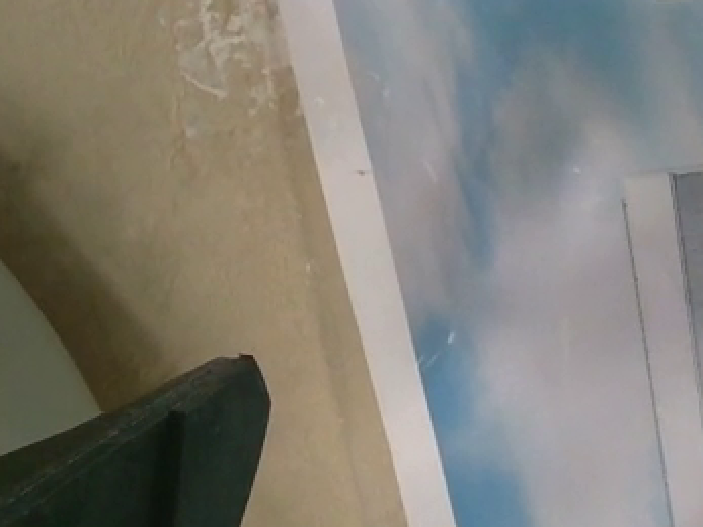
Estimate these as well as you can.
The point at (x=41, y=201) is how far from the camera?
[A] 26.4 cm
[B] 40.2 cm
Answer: A
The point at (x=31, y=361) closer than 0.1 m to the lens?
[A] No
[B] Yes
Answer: A
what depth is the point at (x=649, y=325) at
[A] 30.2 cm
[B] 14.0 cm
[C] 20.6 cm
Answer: C
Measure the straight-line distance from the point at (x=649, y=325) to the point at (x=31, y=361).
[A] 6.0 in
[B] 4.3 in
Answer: A
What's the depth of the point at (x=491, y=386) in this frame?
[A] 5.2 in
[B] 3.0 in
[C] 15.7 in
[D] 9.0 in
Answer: D
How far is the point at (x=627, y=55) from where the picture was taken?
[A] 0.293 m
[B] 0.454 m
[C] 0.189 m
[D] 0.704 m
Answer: C
